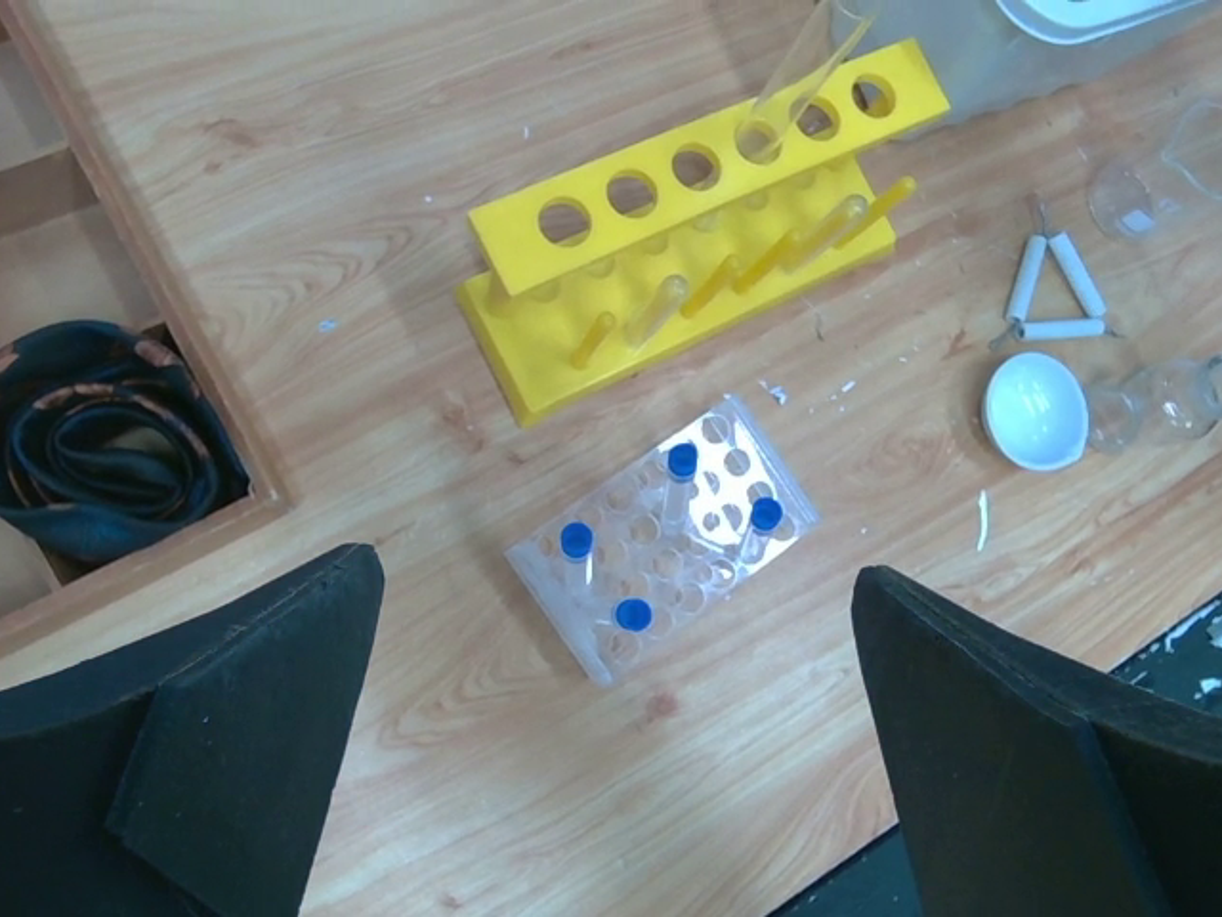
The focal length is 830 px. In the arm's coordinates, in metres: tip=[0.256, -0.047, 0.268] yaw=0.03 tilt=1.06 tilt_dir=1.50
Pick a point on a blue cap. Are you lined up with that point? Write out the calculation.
Blue cap: pixel (632, 612)
Where the gripper would land if lowered vertically: (516, 598)
Gap right in the picture ≈ 0.041 m
Gap up in the picture ≈ -0.006 m
Picture right, in the arm's axes = (cos(yaw), sin(yaw)) = (cos(0.03), sin(0.03)) = (1.000, 0.030)
Picture up, in the arm's axes = (-sin(yaw), cos(yaw)) = (-0.030, 1.000)
Move = gap right × picture right + gap up × picture up = 0.041 × (1.000, 0.030) + (-0.006) × (-0.030, 1.000) = (0.041, -0.005) m
Goal = tip + move = (0.256, -0.047) + (0.041, -0.005) = (0.297, -0.052) m
Length of the move = √(0.041² + (-0.005)²) = 0.041 m
Lined up (within 0.02 m)? 0.041 ≥ 0.02, so no
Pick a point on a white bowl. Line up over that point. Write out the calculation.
White bowl: pixel (1037, 419)
Where the gripper would land if lowered vertically: (516, 598)
Gap right in the picture ≈ 0.282 m
Gap up in the picture ≈ 0.104 m
Picture right, in the arm's axes = (cos(yaw), sin(yaw)) = (cos(0.03), sin(0.03)) = (1.000, 0.030)
Picture up, in the arm's axes = (-sin(yaw), cos(yaw)) = (-0.030, 1.000)
Move = gap right × picture right + gap up × picture up = 0.282 × (1.000, 0.030) + 0.104 × (-0.030, 1.000) = (0.279, 0.112) m
Goal = tip + move = (0.256, -0.047) + (0.279, 0.112) = (0.535, 0.065) m
Length of the move = √(0.279² + 0.112²) = 0.301 m
Lined up before the move (within 0.02 m)? 0.301 ≥ 0.02, so no
